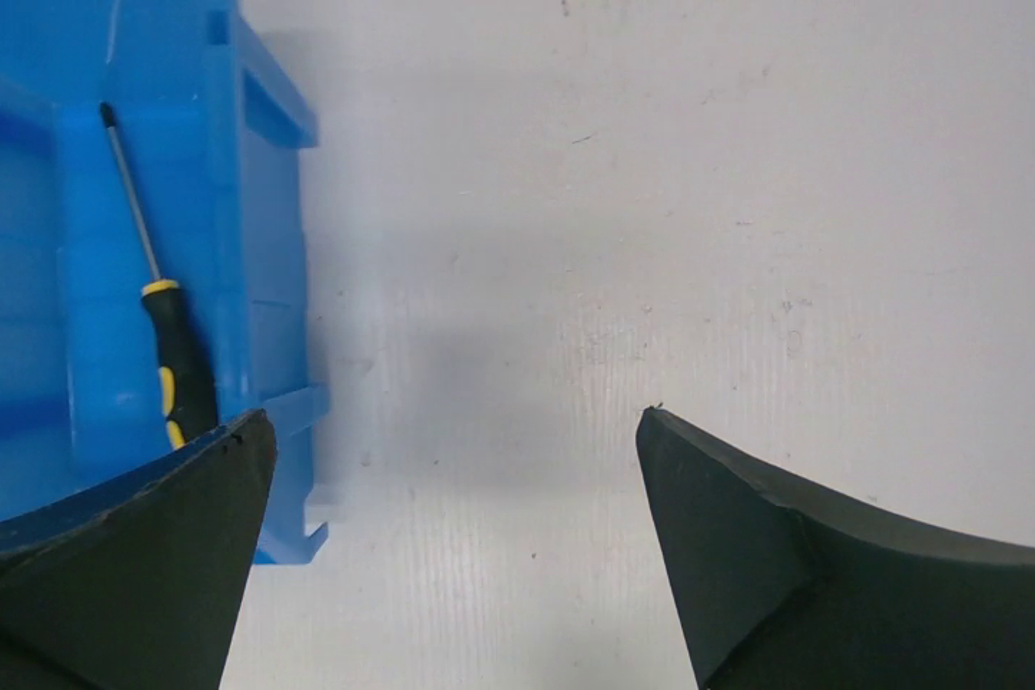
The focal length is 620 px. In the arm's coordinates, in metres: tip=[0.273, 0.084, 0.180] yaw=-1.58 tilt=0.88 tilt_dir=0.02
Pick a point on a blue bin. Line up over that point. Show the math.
Blue bin: pixel (7, 403)
Where the gripper would land: (474, 386)
Offset right in the image ≈ -0.217 m
Offset up in the image ≈ -0.006 m
Image right, in the arm's axes = (cos(yaw), sin(yaw)) = (cos(-1.58), sin(-1.58)) = (-0.009, -1.000)
Image up, in the arm's axes = (-sin(yaw), cos(yaw)) = (1.000, -0.009)
Move = offset right * image right + offset up * image up = -0.217 * (-0.009, -1.000) + (-0.006) * (1.000, -0.009) = (-0.004, 0.217) m
Goal = tip + move = (0.273, 0.084) + (-0.004, 0.217) = (0.269, 0.301) m
Distance to move = sqrt((-0.004)^2 + 0.217^2) = 0.217 m
Already lined up (within 0.02 m)? 0.217 >= 0.02, so no
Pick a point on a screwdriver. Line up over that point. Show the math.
Screwdriver: pixel (186, 370)
Where the gripper would land: (474, 386)
Offset right in the image ≈ -0.142 m
Offset up in the image ≈ 0.009 m
Image right, in the arm's axes = (cos(yaw), sin(yaw)) = (cos(-1.58), sin(-1.58)) = (-0.009, -1.000)
Image up, in the arm's axes = (-sin(yaw), cos(yaw)) = (1.000, -0.009)
Move = offset right * image right + offset up * image up = -0.142 * (-0.009, -1.000) + 0.009 * (1.000, -0.009) = (0.010, 0.142) m
Goal = tip + move = (0.273, 0.084) + (0.010, 0.142) = (0.283, 0.226) m
Distance to move = sqrt(0.010^2 + 0.142^2) = 0.142 m
Already lined up (within 0.02 m)? 0.142 >= 0.02, so no
